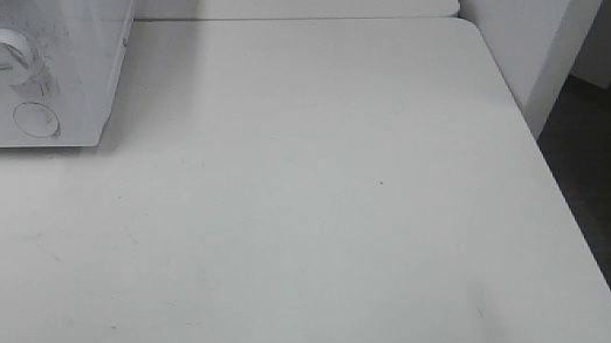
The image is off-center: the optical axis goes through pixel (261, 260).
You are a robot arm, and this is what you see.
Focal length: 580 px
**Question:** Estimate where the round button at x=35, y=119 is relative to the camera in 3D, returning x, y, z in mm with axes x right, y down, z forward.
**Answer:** (-188, -115, 492)

